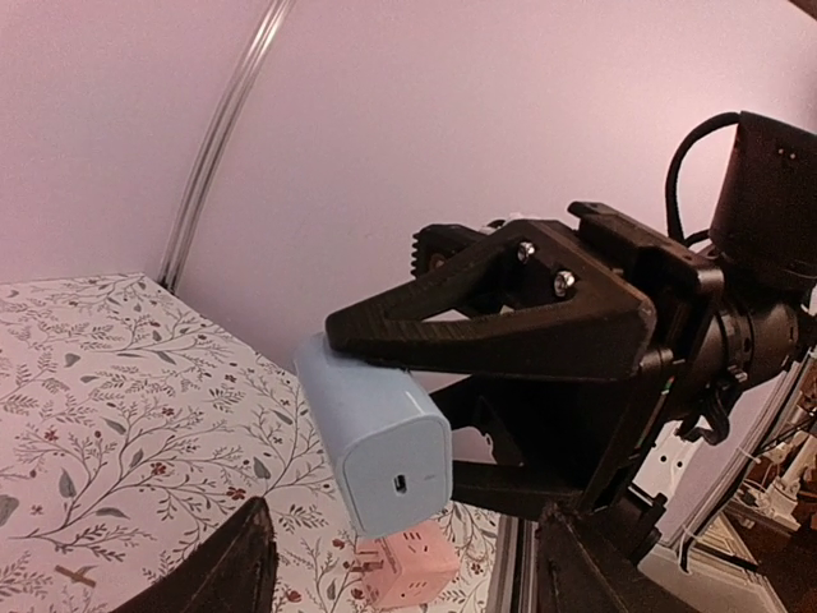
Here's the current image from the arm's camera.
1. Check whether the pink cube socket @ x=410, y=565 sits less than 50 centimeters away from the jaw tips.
Yes
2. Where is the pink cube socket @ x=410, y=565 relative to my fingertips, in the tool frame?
Right: 0.3 centimeters, down: 21.7 centimeters and forward: 11.6 centimeters
